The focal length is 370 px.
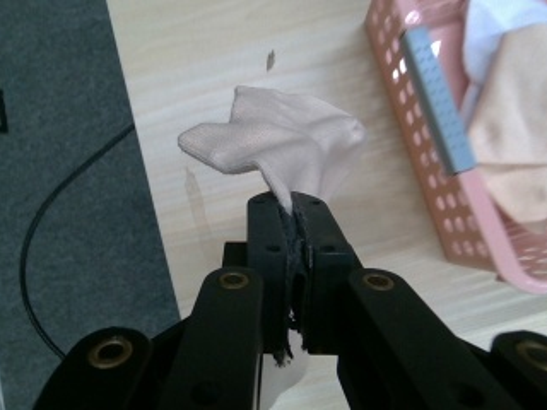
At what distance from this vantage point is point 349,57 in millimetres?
282

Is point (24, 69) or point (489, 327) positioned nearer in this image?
point (489, 327)

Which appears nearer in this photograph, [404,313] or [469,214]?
[404,313]

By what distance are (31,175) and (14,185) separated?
0.052m

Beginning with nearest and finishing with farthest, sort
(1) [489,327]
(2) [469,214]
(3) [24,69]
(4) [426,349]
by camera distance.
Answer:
(4) [426,349], (2) [469,214], (1) [489,327], (3) [24,69]

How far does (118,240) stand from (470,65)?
840 millimetres

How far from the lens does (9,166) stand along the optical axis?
35.96 inches

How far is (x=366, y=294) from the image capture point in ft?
0.236

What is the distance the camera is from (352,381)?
0.074 m

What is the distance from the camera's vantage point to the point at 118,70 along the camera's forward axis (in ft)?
3.075

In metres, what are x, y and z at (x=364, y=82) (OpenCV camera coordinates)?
(0.068, -0.091, 0.280)

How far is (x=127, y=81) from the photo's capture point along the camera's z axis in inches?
11.01

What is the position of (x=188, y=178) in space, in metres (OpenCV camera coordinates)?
(-0.063, -0.020, 0.272)

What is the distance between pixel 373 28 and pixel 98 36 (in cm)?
92.1

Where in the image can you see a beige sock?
(277, 142)

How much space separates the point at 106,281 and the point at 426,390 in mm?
954

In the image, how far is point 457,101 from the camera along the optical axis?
0.901 ft

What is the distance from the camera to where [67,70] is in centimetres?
93.9
